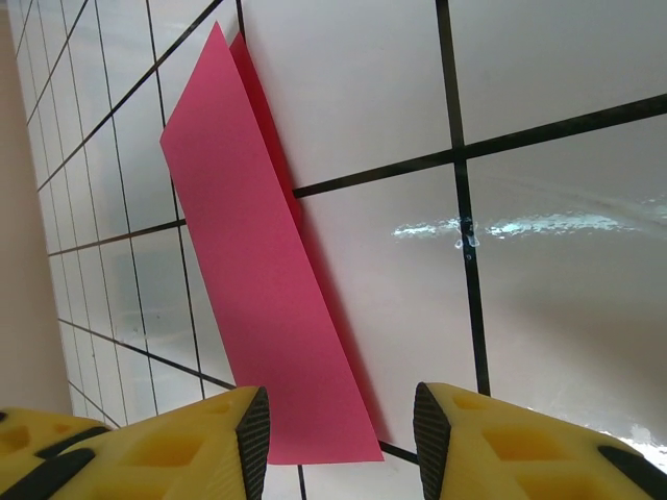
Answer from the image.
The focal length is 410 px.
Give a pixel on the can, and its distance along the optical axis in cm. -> Can not found
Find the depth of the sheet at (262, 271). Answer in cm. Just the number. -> 19.5
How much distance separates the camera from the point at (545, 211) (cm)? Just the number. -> 10.3
